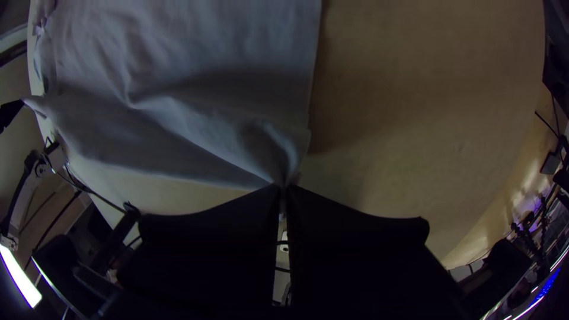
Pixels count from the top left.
Depth-wise, which is further back, the point at (x=392, y=213) or the point at (x=246, y=95)?
The point at (x=392, y=213)
How far is the point at (x=360, y=118) located from the point at (x=220, y=35)?
4.8 in
The point at (x=240, y=92) is how far from the camera?
5.5 in
Does the point at (x=229, y=34) lie farther from the camera than the point at (x=360, y=118)?
No
The point at (x=220, y=35) — depth?
4.8 in
Straight-line distance, the point at (x=240, y=92) to the point at (x=300, y=72)?
1.7 in
Could you estimate how far the point at (x=300, y=72) is from the camera?
5.1 in
